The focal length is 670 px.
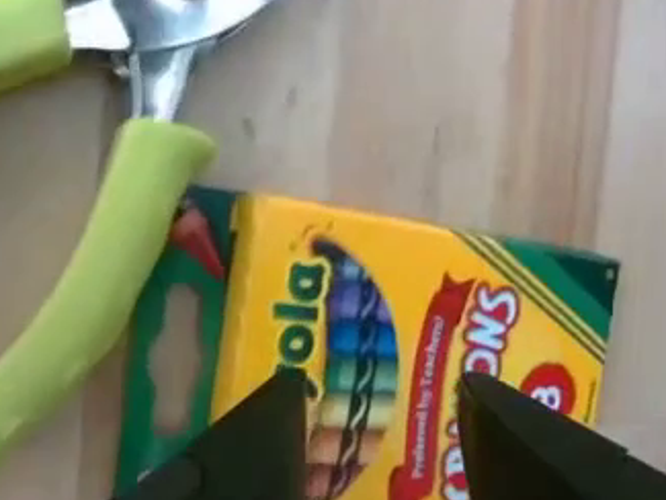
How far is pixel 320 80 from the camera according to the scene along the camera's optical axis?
13.4 centimetres

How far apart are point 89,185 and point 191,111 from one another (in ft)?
0.076

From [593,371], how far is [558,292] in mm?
22

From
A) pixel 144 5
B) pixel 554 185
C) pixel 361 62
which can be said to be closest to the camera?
pixel 144 5

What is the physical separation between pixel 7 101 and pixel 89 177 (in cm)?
1.8

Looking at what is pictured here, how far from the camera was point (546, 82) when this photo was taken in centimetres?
15.6

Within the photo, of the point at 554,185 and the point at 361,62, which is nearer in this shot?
the point at 361,62

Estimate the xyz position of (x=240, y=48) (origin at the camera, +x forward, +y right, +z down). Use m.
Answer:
(0.127, -0.018, -0.038)

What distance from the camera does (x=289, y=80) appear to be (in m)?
0.132

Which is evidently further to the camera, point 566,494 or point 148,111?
point 148,111

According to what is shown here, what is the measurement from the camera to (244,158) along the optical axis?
0.424ft

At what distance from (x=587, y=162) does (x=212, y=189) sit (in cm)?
9.3

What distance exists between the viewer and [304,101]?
0.437 ft

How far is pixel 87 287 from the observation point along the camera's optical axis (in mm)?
108

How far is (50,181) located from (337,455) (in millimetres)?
72

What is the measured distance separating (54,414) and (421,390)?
69 mm

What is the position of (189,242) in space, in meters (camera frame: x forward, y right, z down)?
(0.123, -0.027, -0.001)

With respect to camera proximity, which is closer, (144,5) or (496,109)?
(144,5)

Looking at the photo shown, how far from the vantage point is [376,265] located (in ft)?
0.412

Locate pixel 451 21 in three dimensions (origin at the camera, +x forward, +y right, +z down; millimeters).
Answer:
(145, 25, -49)

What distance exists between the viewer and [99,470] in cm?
12.2

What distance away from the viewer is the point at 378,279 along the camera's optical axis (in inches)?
4.96

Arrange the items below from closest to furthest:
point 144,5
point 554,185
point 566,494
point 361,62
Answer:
point 566,494, point 144,5, point 361,62, point 554,185
